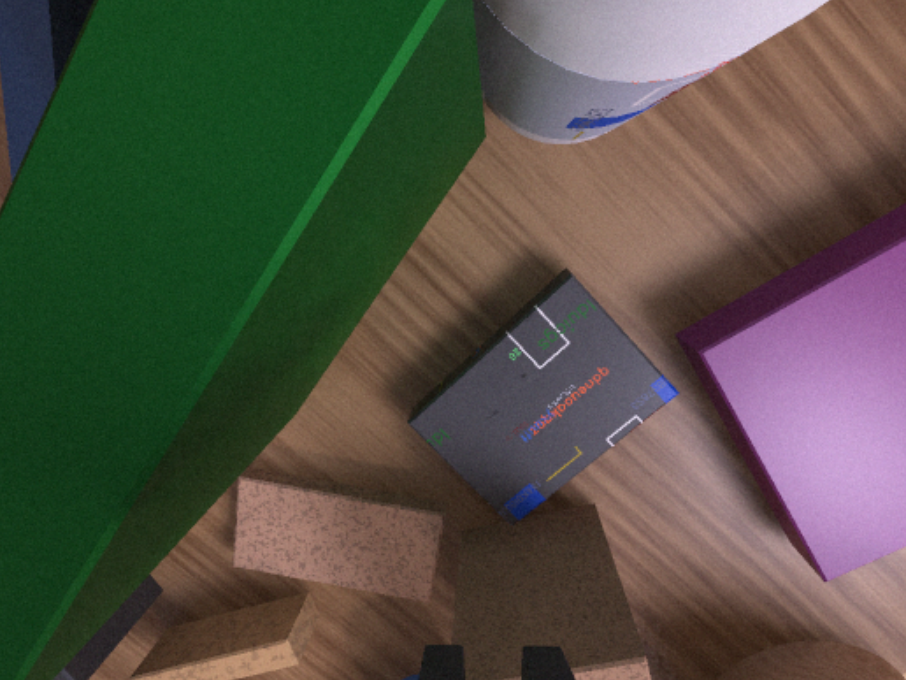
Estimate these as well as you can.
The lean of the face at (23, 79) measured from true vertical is 90°.
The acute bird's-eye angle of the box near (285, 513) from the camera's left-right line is 9°.
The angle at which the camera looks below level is 78°.
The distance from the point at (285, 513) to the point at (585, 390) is 104 mm.
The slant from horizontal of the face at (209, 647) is 90°.
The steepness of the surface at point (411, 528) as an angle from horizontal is 0°.
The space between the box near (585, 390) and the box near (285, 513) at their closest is 15 mm.
